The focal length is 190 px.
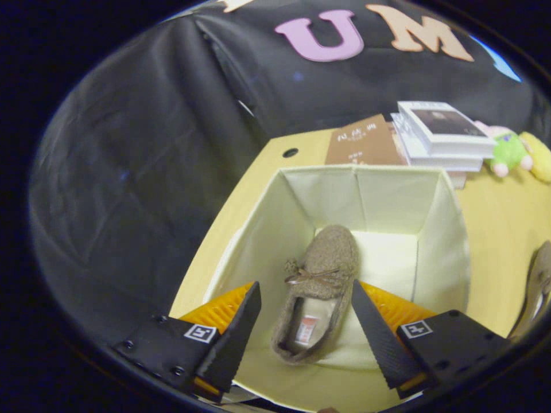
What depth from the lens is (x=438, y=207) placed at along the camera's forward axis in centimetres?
15.1

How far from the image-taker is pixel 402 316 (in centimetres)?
6.9

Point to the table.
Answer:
(505, 218)

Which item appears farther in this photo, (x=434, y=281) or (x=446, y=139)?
(x=446, y=139)

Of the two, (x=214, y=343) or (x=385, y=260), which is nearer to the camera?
(x=214, y=343)

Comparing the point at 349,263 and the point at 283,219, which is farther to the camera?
the point at 283,219

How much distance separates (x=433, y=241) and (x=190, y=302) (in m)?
0.506

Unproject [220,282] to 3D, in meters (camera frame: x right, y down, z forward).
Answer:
(-0.057, 0.084, 0.168)

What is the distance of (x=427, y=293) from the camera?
0.459 feet

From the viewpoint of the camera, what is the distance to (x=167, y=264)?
0.591 m

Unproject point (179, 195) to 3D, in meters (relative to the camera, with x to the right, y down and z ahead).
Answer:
(-0.360, -0.050, 0.635)

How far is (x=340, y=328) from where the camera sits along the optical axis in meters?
0.200

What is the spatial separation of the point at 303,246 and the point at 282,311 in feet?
0.412

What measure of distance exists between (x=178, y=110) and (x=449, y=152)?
835 millimetres

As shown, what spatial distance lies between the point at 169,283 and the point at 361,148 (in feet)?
2.631

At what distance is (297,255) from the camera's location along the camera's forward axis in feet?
0.926

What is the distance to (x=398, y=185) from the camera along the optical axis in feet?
0.591

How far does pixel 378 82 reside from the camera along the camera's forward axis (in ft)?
1.579

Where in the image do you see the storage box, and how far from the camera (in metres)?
(442, 229), 0.139 metres
